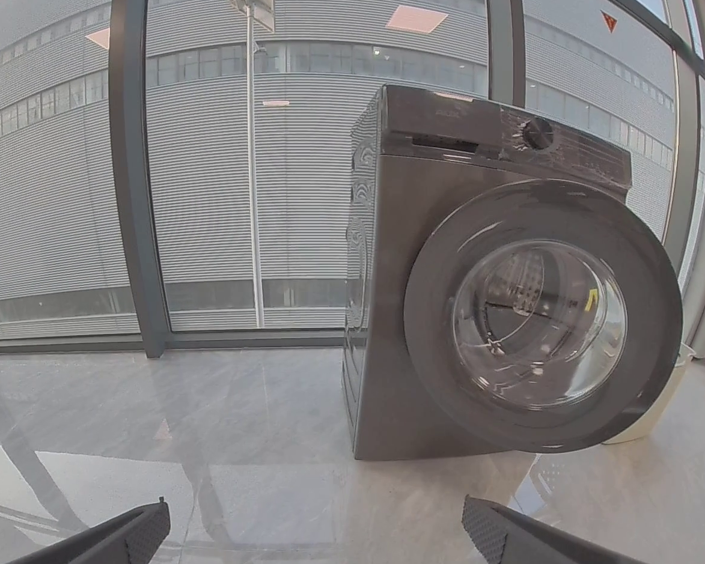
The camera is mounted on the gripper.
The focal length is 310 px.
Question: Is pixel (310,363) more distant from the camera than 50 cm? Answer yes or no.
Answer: yes

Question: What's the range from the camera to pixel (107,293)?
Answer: It's about 117.1 cm away.

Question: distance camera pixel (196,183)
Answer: Roughly 116.0 cm.

